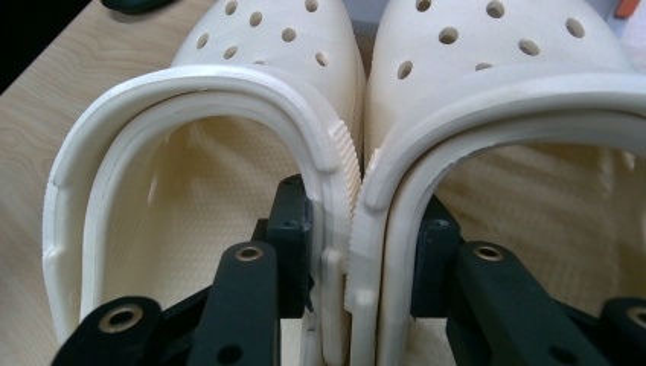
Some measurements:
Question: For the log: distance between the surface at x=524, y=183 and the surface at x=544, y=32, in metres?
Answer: 0.076

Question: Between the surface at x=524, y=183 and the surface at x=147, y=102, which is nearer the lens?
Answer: surface at x=147, y=102

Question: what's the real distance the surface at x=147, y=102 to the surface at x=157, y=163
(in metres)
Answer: 0.075

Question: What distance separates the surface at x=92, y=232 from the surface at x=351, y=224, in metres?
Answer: 0.094

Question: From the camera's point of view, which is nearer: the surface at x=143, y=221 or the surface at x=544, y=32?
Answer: surface at x=544, y=32

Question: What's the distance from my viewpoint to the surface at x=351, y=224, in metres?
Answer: 0.088

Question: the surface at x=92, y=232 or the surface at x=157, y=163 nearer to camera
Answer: surface at x=92, y=232

